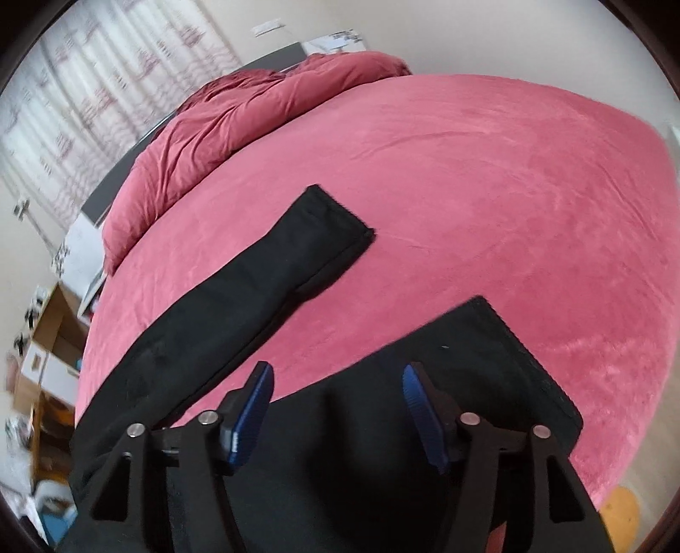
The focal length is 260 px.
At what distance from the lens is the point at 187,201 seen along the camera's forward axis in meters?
0.78

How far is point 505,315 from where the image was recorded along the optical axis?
17.8 centimetres

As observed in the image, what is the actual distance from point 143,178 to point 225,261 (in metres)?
0.89

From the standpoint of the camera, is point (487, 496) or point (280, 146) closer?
point (487, 496)

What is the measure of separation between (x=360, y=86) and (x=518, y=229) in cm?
107.0

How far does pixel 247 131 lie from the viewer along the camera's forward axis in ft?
2.75

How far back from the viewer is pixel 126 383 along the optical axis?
0.31m

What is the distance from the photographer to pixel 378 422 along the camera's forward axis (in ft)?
0.51

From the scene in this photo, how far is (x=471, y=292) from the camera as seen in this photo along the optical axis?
202 mm

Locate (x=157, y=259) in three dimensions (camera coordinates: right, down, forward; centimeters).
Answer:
(-48.1, -10.2, 58.1)

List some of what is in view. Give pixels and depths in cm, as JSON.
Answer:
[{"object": "crumpled pink duvet", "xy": [238, 119], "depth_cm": 81.6}]

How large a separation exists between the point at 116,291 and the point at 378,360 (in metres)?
0.92

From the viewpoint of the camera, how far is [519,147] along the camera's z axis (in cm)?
28.2

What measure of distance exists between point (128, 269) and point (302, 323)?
84.7cm

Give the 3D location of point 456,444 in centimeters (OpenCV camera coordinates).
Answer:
(3.7, 4.6, 6.7)

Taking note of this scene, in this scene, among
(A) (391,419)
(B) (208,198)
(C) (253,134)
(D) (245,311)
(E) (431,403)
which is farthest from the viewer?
(C) (253,134)

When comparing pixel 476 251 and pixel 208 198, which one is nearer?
pixel 476 251

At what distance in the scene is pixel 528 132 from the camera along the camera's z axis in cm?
29.7
